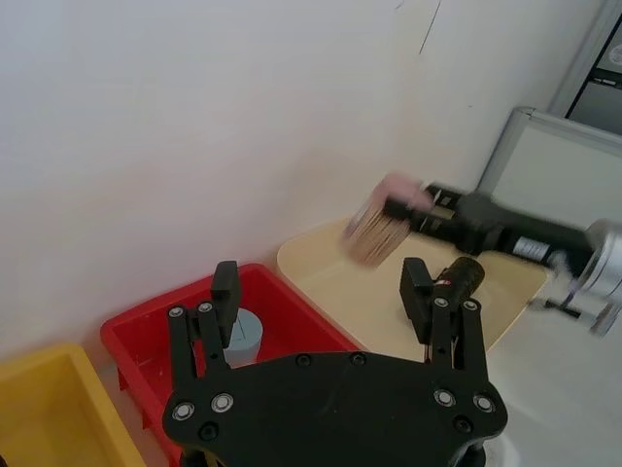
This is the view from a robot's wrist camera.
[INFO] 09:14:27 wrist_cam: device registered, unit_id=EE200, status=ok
**Question:** Say the depth of point (128, 76). Answer in metres. Format: JSON
**Answer:** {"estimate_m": 0.264}

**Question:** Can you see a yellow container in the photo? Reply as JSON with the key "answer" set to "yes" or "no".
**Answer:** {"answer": "yes"}

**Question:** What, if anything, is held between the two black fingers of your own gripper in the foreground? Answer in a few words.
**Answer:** Nothing, they are open

**Question:** closest to cam between the spot near (459, 277) and point (162, 342)? Format: JSON
**Answer:** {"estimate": "point (162, 342)"}

**Question:** which is nearer, point (293, 135) or point (99, 394)
Format: JSON
**Answer:** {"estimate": "point (99, 394)"}

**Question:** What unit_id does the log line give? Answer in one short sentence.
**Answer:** The unit_id in the log line is EE200.

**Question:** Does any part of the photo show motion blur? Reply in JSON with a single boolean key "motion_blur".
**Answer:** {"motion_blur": true}

**Question:** distance from camera to point (38, 366)? Answer in metres. Format: JSON
**Answer:** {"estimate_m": 0.298}

